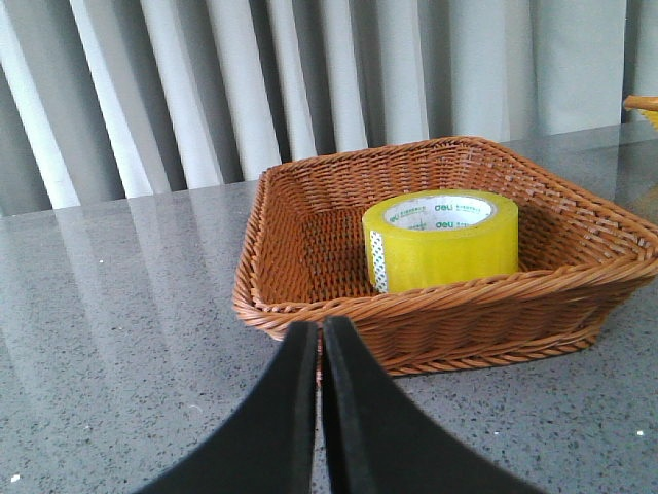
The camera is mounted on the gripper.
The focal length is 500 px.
[INFO] direct distance the roll located at [441, 240]–the surface at [282, 172]: 10 inches
[INFO] farther one between the surface at [481, 348] and the surface at [153, 57]: The surface at [153, 57]
[INFO] larger camera distance the surface at [464, 377] or the surface at [282, 172]: The surface at [282, 172]
[INFO] farthest of the roll located at [441, 240] and the surface at [88, 260]: The surface at [88, 260]
[INFO] the surface at [633, 271] depth estimate: 10 inches
[INFO] est. distance the surface at [88, 260] to the surface at [464, 377]: 17 inches
[INFO] depth to the surface at [608, 99]: 30 inches
